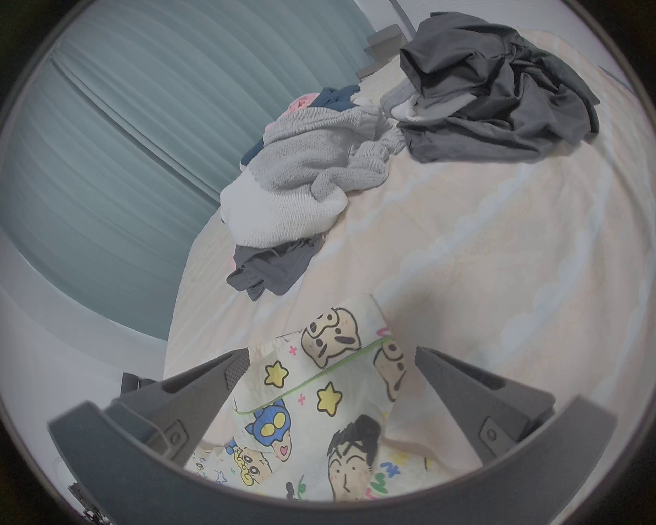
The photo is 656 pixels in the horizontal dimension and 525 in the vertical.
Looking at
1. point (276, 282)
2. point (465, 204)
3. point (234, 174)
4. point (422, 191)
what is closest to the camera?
point (465, 204)

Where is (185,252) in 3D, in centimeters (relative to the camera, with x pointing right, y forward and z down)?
(-110.0, 113.8, -8.2)

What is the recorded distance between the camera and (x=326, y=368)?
0.376ft

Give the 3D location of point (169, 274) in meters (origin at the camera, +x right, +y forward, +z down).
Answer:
(-1.326, 1.170, 0.100)

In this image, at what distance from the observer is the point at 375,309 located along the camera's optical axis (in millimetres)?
122

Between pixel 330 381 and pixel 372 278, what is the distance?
83 mm

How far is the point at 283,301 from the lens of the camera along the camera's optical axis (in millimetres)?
185

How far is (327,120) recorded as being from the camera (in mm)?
175

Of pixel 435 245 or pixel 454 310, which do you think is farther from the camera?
pixel 435 245

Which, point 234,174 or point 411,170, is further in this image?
point 234,174

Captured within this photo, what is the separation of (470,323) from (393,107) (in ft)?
1.090

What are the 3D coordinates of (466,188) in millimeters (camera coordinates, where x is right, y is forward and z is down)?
(122, 125, -66)

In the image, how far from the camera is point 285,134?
0.626 feet

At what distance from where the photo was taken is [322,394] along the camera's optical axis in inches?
4.12

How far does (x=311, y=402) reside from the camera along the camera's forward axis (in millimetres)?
104

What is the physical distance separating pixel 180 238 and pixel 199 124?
2.598 ft

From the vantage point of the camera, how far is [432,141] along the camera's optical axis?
164mm

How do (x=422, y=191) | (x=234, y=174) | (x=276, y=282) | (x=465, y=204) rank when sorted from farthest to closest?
(x=234, y=174) > (x=276, y=282) > (x=422, y=191) > (x=465, y=204)

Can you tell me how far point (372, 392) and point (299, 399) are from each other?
0.055 m

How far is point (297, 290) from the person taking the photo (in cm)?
18.1

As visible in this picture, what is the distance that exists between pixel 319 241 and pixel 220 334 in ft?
0.662

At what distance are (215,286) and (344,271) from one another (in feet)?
0.997

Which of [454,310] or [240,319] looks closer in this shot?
[454,310]
